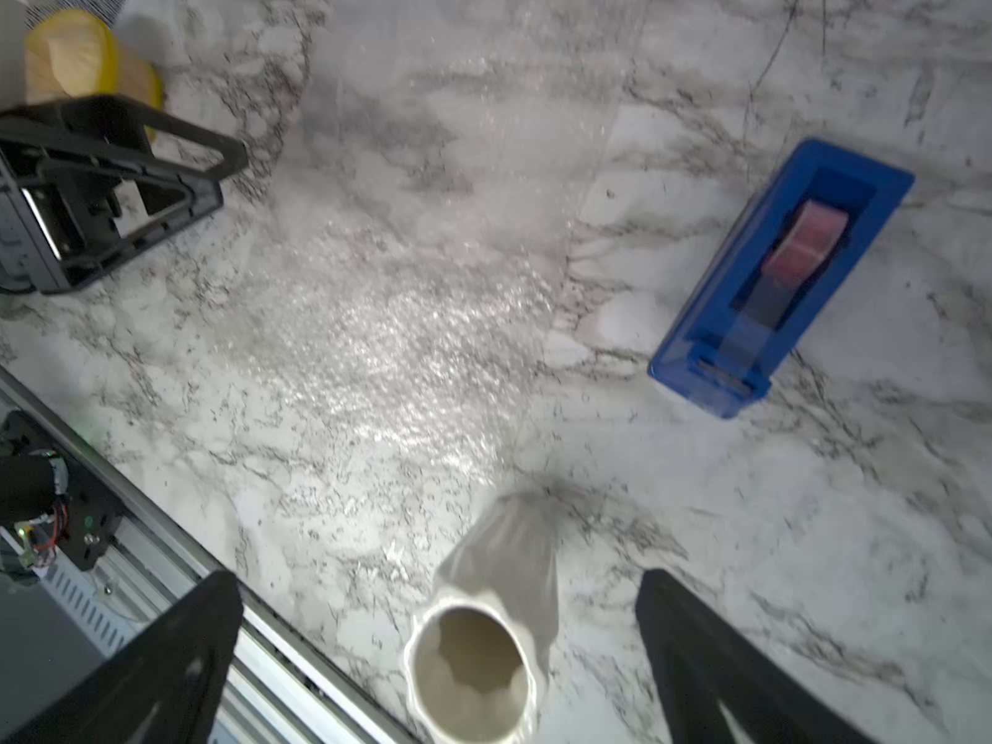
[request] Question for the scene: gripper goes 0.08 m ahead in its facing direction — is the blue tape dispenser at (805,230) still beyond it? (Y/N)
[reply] Y
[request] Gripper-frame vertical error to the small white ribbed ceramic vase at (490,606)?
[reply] 6 cm down
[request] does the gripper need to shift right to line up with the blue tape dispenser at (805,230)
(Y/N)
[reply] Y
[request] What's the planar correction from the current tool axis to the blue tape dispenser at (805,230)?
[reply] 20 cm right / 5 cm up
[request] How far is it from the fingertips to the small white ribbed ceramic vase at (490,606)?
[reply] About 8 cm
